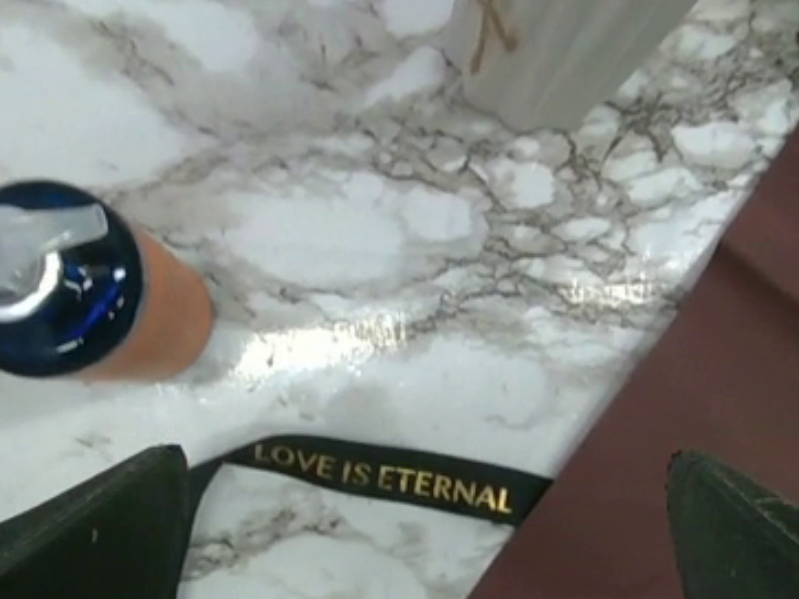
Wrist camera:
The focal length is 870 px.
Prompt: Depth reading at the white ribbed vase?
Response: 26.4 centimetres

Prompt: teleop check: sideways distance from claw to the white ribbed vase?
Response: Right: 4.4 centimetres

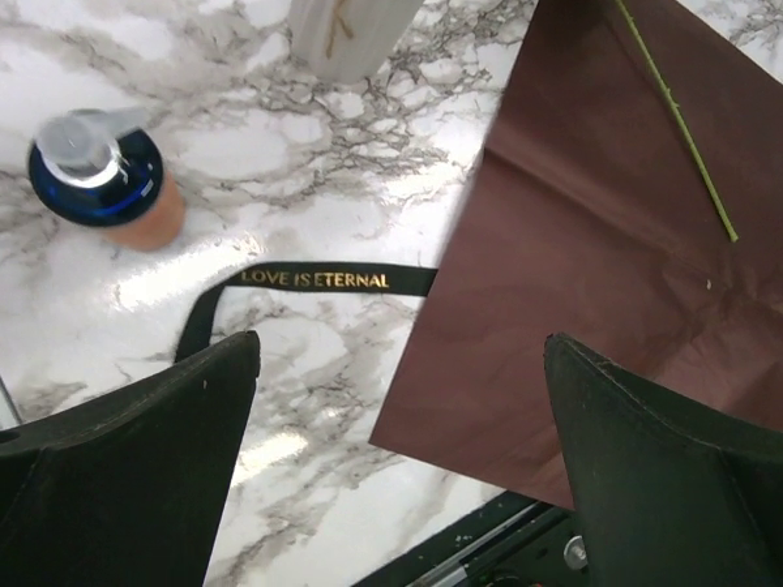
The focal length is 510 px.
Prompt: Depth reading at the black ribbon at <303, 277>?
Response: 39.5 centimetres

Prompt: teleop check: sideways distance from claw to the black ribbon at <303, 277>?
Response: Left: 8.4 centimetres

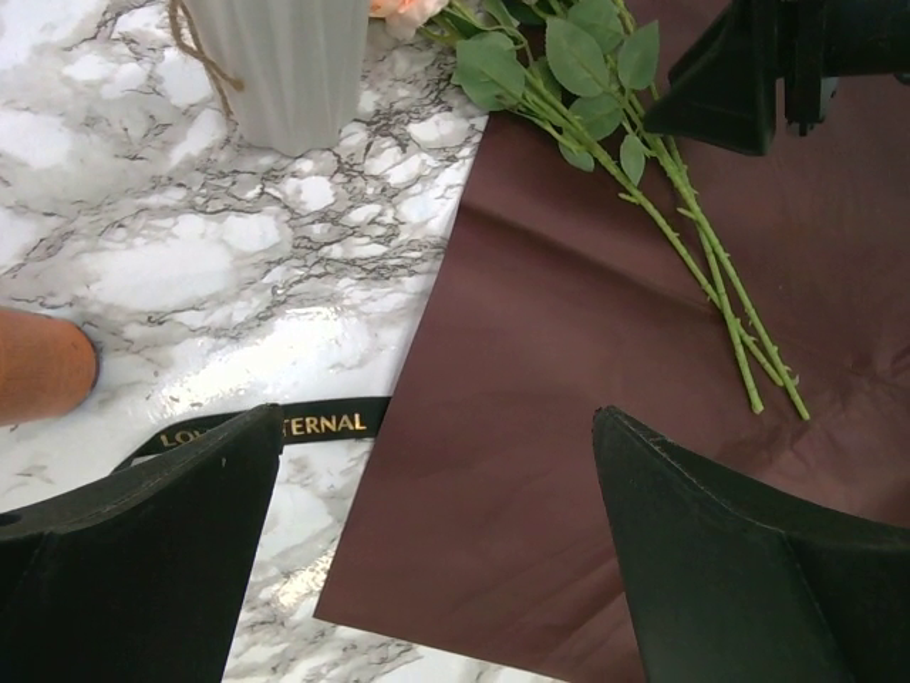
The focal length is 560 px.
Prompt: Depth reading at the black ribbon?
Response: 33.7 centimetres

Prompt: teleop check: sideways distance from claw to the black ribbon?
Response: Left: 6.6 centimetres

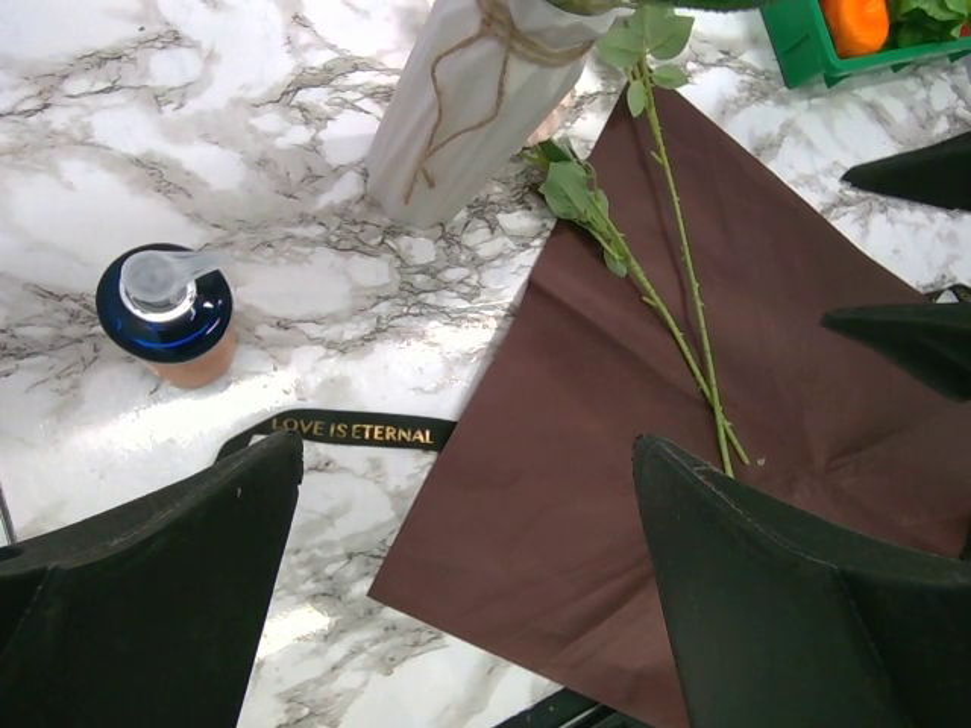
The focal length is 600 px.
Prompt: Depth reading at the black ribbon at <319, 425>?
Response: 40.9 centimetres

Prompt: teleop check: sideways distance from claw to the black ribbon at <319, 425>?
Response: Left: 11.1 centimetres

